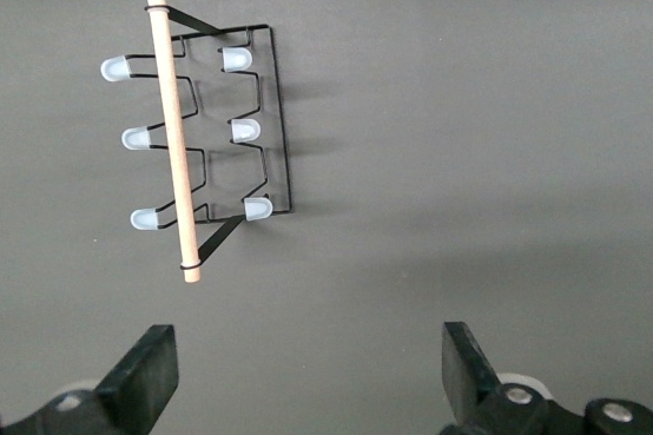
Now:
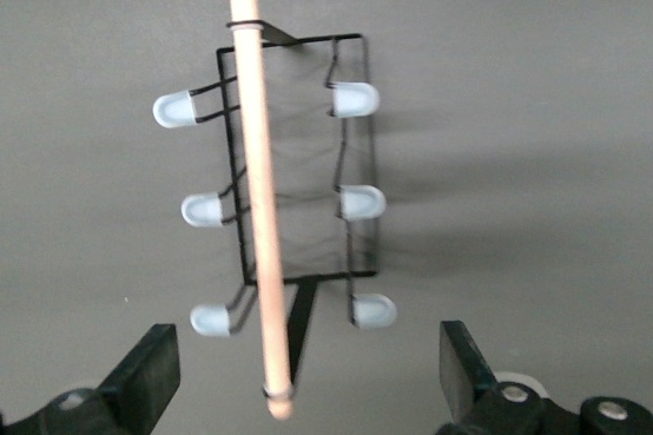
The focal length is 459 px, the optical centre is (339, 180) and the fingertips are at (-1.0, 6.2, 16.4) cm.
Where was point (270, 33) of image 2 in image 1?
[200, 26]
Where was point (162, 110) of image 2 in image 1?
[106, 69]
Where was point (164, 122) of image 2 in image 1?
[108, 77]
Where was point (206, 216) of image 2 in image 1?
[139, 141]
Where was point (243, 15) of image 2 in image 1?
[155, 2]
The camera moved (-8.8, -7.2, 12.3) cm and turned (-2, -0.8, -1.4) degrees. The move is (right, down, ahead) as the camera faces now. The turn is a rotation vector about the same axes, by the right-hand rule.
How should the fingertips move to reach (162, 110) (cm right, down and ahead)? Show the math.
In image 1: (106, 69)
Lens distortion: small
Corrected for the turn = (106, 69) rotated by (2, 0.8, 1.4) degrees = (115, 47)
Disparity in y = 47 - 110 = -63 px
Pixels from centre = 47 - 180 = -133 px
Depth = (focal length * move down - pixels from centre * move ahead) / disparity = (459 * (-7.2) - (-133) * 12.3) / (-63) = (-3304.8 - (-1635.9)) / (-63) = -1668.9 / (-63) = 26.5 cm
Right of the camera = (x - centre x) * depth / focal length = (162 - 339) * 26.5 / 459 = -10.2 cm
Down from the camera = (y - centre y) * depth / focal length = (110 - 180) * 26.5 / 459 = -4.0 cm
From the fingertips = (right, down, depth) - fingertips = (-10.2, -4.0, 26.5) - (-1.0, 6.2, 16.4) = (-9.2, -10.2, 10.1) cm
Would closing now pinch that exact spot? no
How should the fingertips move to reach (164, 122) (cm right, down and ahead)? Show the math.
In image 1: (108, 77)
Lens distortion: small
Corrected for the turn = (108, 77) rotated by (2, 0.8, 1.4) degrees = (117, 55)
Disparity in y = 55 - 122 = -67 px
Pixels from centre = 55 - 180 = -125 px
Depth = (focal length * move down - pixels from centre * move ahead) / disparity = (459 * (-7.2) - (-125) * 12.3) / (-67) = (-3304.8 - (-1537.5)) / (-67) = -1767.3 / (-67) = 26.4 cm
Right of the camera = (x - centre x) * depth / focal length = (164 - 339) * 26.4 / 459 = -10.1 cm
Down from the camera = (y - centre y) * depth / focal length = (122 - 180) * 26.4 / 459 = -3.3 cm
From the fingertips = (right, down, depth) - fingertips = (-10.1, -3.3, 26.4) - (-1.0, 6.2, 16.4) = (-9.1, -9.5, 10.0) cm
Would closing now pinch that exact spot? no
